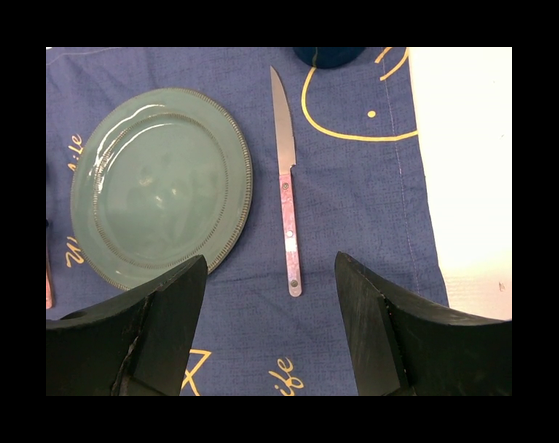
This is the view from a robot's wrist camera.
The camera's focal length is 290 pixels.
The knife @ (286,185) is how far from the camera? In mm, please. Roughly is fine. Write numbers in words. two hundred seventy-two millimetres
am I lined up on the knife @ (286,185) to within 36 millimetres no
